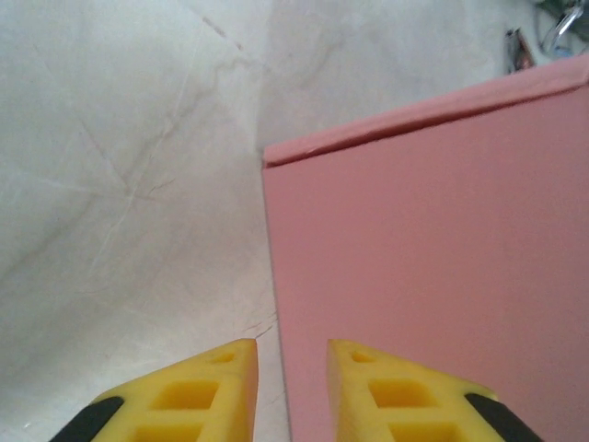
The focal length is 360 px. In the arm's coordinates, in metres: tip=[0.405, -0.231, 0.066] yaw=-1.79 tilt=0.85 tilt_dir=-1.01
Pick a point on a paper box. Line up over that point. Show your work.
Paper box: at (433, 276)
Going straight down, the gripper lands at: (213, 332)
Error right in the image: about 0.028 m
Error up in the image: about 0.021 m
Image right, in the arm's axes = (cos(yaw), sin(yaw)) = (cos(-1.79), sin(-1.79)) = (-0.217, -0.976)
Image up, in the arm's axes = (-sin(yaw), cos(yaw)) = (0.976, -0.217)
Move = error right * image right + error up * image up = 0.028 * (-0.217, -0.976) + 0.021 * (0.976, -0.217) = (0.014, -0.032) m
New position = tip + move = (0.405, -0.231) + (0.014, -0.032) = (0.419, -0.263) m
Length of the move = sqrt(0.014^2 + (-0.032)^2) = 0.035 m
Already lined up (within 0.02 m)? 0.035 >= 0.02, so no
